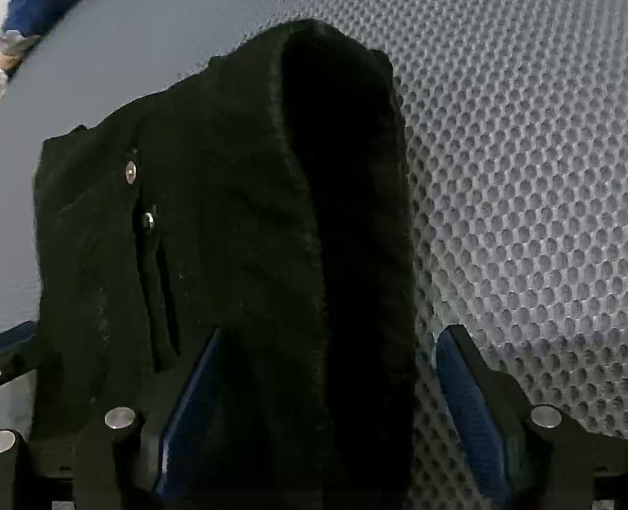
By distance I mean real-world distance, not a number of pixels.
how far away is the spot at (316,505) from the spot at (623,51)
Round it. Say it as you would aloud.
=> eighteen centimetres
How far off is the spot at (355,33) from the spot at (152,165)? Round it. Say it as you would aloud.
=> eleven centimetres
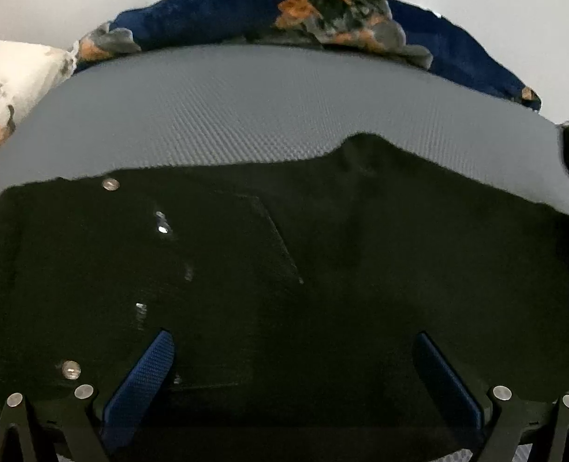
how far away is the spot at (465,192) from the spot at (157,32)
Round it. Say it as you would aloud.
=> fifty-two centimetres
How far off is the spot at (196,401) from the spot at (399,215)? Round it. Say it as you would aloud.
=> eighteen centimetres
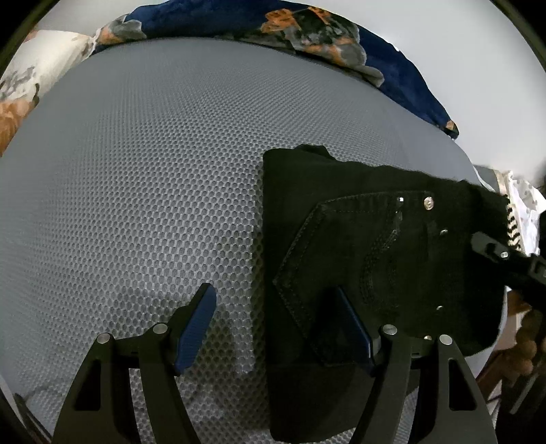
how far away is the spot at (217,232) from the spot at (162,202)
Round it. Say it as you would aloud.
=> five centimetres
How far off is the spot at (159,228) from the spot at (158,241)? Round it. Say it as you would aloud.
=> one centimetre
